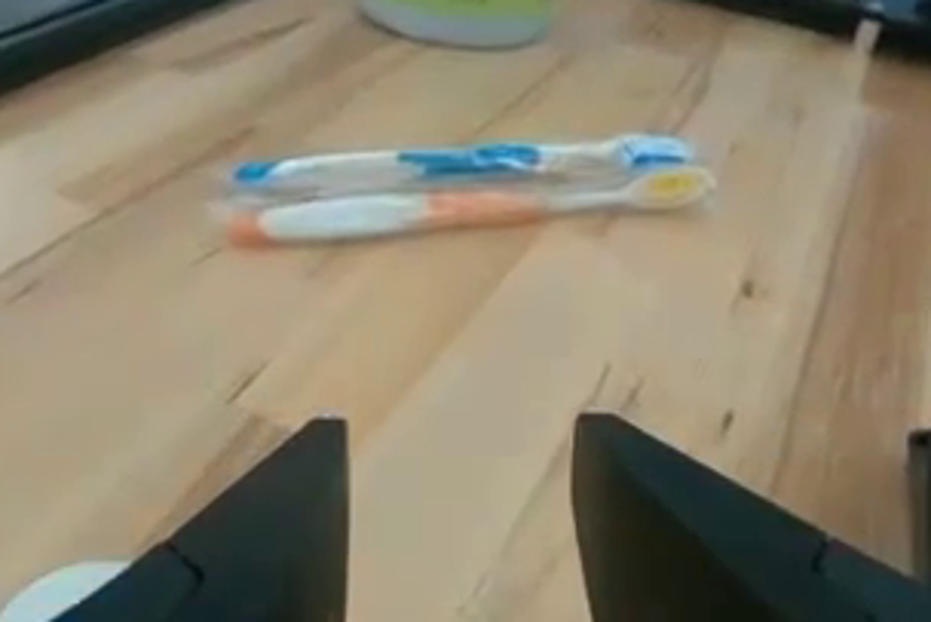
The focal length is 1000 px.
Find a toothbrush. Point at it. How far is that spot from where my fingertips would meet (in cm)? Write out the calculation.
Where the fingertips would meet: pixel (472, 455), depth ≈ 11.0 cm
Toothbrush: pixel (396, 212), depth ≈ 34.8 cm
Ahead = object depth - fingertip depth = 34.8 - 11.0 = 23.8 cm
Right of the fingertips ≈ -0.4 cm
Down from the fingertips ≈ -4.3 cm
Total distance = sqrt(ahead^2 + right^2 + down^2) = sqrt(23.8^2 + (-0.4)^2 + (-4.3)^2) = 24.2 cm
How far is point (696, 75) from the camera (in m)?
0.513
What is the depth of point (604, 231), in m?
0.367
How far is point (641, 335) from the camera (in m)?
0.313
